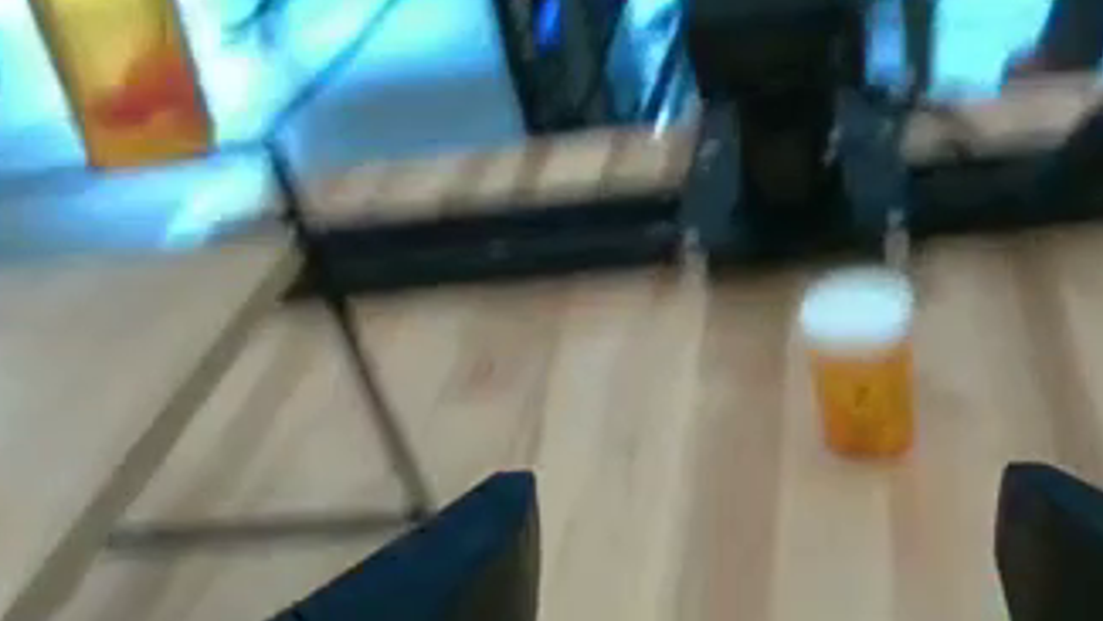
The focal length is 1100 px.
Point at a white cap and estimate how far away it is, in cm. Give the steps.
Pixel: (853, 313)
Edge pixels: (802, 312), (911, 312)
Apparent span = 911 - 802 = 109 px
True span: about 4.3 cm
Distance from the camera = focal length * true span / apparent span = 1100 * 4.3 / 109 = 43.4 cm
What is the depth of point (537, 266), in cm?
63.0
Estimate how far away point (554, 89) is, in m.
2.565
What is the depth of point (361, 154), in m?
2.883
